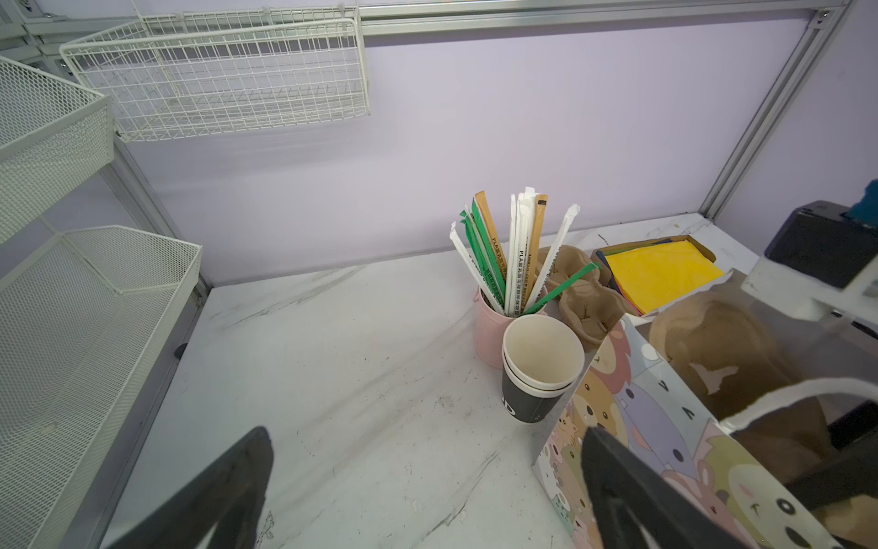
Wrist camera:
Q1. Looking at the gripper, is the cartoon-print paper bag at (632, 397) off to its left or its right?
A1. Right!

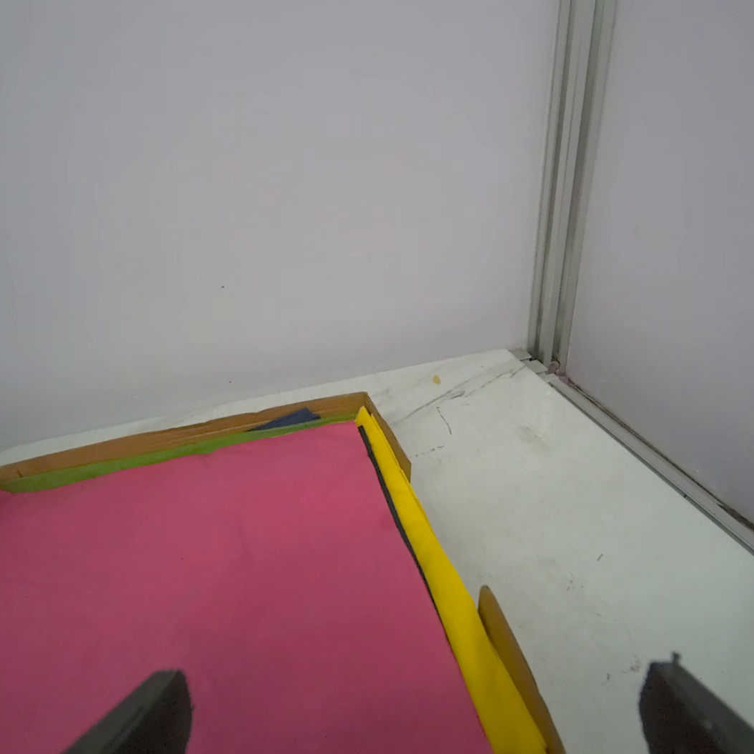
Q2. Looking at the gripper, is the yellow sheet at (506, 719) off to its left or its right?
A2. Right!

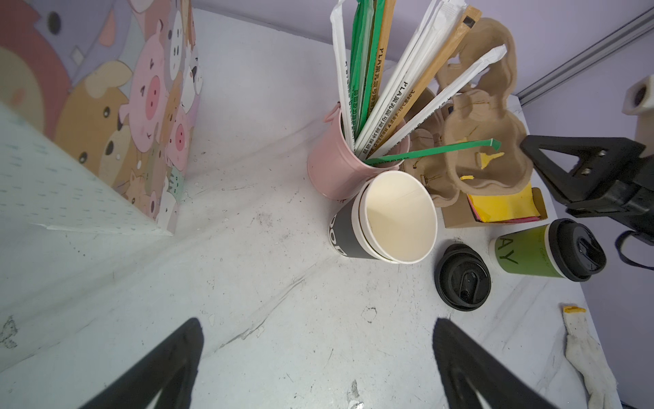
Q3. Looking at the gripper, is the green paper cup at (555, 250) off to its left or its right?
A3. Right!

